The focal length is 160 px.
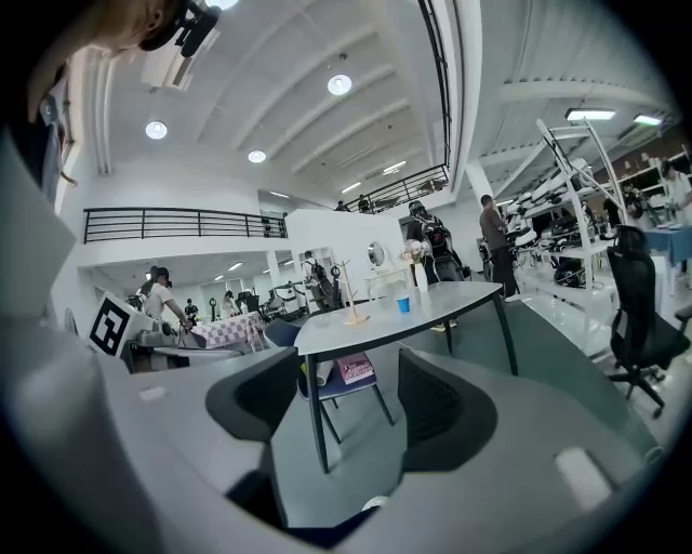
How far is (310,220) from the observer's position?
5.315 metres

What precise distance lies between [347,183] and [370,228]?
18.111ft

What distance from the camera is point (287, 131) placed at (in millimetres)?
4549

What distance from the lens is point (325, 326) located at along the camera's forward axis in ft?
2.994

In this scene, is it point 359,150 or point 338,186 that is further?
point 338,186

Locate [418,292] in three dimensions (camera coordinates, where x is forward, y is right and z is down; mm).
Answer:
(1149, 534, 163)

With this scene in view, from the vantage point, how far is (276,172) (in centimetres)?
601.1

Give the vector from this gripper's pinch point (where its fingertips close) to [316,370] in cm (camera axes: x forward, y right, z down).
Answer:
(51.6, -12.3, 37.0)

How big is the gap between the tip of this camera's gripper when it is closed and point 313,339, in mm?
705

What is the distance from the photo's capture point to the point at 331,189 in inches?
344.08

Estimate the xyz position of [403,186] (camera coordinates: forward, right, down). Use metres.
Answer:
(5.553, 2.129, -3.155)

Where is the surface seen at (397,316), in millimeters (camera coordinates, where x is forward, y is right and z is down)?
(788, 254, 231)

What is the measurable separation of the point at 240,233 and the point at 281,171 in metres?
3.632

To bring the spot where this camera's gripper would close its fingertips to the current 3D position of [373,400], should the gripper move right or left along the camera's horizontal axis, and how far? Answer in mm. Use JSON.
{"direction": "right", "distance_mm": 226}

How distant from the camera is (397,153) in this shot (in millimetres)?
6631

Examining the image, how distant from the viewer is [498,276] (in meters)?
1.903

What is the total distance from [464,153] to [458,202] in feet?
10.706

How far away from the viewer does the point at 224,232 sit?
13.505 ft

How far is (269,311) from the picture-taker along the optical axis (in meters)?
4.374

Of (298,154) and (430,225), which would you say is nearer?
(430,225)

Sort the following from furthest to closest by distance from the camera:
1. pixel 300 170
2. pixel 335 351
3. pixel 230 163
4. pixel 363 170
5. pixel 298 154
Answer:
pixel 363 170 > pixel 300 170 > pixel 298 154 > pixel 230 163 > pixel 335 351

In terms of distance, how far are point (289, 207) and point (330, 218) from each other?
3.356m

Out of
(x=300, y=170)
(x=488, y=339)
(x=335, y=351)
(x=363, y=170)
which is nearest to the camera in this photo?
(x=335, y=351)

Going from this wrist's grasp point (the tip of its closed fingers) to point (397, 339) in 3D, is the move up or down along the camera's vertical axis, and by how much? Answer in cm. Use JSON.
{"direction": "down", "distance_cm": 23.2}

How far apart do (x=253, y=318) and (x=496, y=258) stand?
11.632ft

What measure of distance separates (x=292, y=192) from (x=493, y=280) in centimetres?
754.7

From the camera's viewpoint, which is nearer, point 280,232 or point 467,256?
point 467,256
